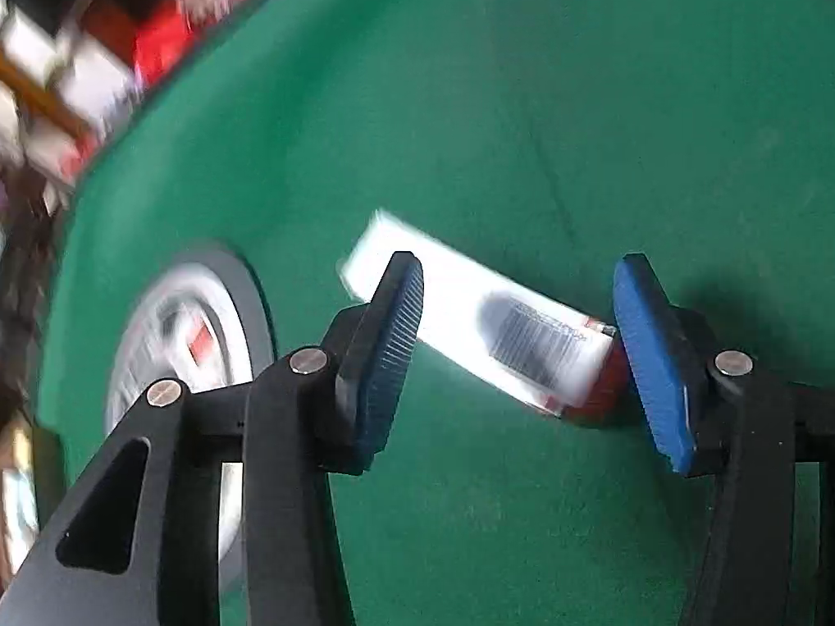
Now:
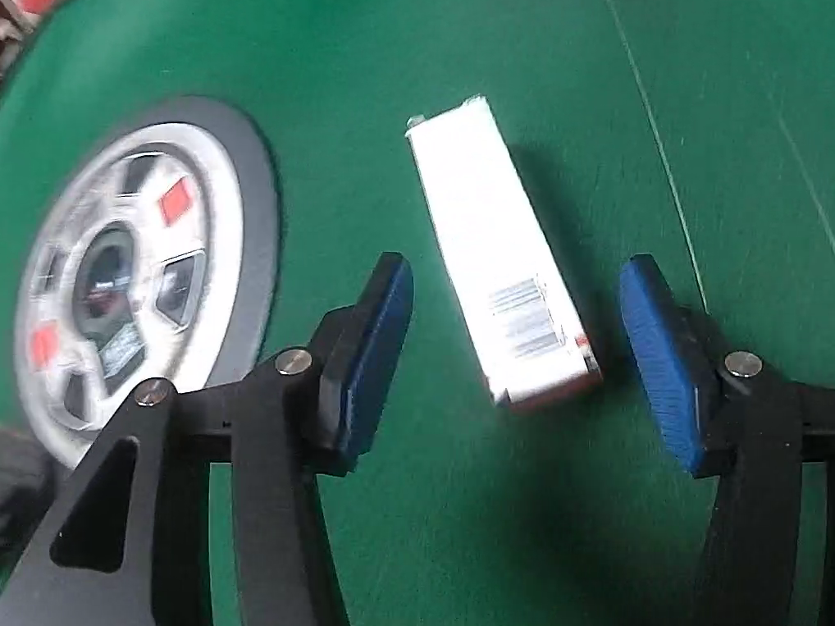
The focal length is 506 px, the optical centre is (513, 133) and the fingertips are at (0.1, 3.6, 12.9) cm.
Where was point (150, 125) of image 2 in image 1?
[173, 275]
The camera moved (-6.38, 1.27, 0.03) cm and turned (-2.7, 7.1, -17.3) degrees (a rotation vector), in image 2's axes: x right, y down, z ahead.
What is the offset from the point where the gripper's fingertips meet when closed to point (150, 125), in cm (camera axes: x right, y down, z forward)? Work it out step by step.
Match in image 1: (173, 275)
Lens distortion: too large to triangulate
Depth: about 25.2 cm
Right of the camera: about -22.4 cm
Down from the camera: about -0.5 cm
Offset = (right, down, depth) - fingertips = (-22.4, -0.5, 25.2) - (0.1, 3.6, 12.9) = (-22.5, -4.1, 12.3) cm
If I closed now, would that point be between the fingertips? no
